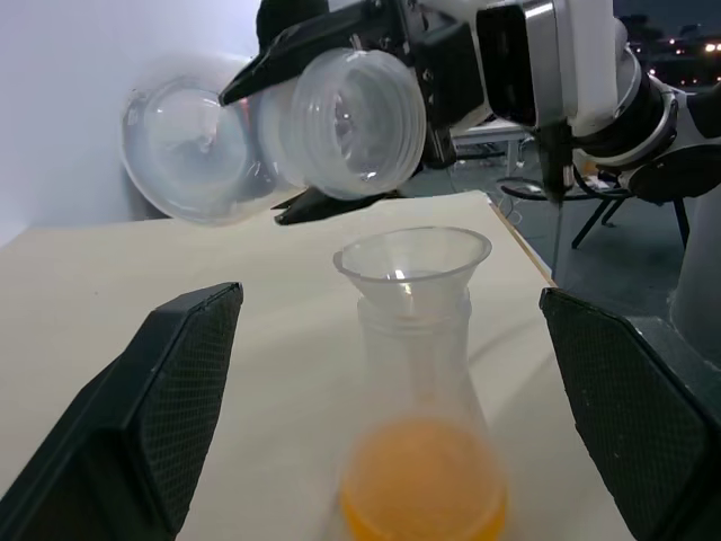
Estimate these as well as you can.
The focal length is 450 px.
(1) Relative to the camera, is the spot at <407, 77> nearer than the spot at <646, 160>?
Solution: Yes.
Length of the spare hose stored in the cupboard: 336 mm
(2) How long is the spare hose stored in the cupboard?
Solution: The spare hose is 336 mm long.
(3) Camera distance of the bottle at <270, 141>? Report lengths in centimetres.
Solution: 16.5 cm.
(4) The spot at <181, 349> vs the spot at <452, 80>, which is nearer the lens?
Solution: The spot at <181, 349>.
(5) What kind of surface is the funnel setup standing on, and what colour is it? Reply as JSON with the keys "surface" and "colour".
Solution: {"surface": "tabletop", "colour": "cream"}
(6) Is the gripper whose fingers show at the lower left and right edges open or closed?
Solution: Open, with nothing gripped
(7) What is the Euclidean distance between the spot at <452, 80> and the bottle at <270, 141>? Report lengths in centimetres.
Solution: 7.0 cm.
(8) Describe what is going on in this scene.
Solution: A robot arm at the top holds a clear plastic container tipped on its side near a funnel. The funnel sits in the neck of a clear bottle with orange liquid at the bottom. Two dark gripper fingers frame the view from the lower corners, and a room with a grey floor is visible behind.
